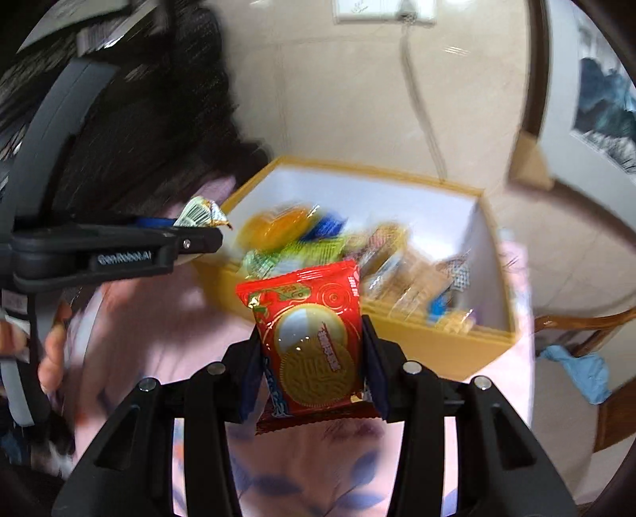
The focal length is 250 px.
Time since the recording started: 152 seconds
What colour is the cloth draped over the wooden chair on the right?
Light blue
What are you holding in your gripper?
You are holding a red packet of biscuits between your jaws.
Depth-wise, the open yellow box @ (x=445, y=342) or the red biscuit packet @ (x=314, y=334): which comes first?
red biscuit packet
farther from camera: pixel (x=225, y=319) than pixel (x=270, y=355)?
Yes.
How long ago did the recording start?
152 seconds
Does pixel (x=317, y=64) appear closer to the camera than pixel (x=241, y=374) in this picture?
No.
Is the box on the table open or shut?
The box is open, with its contents visible.
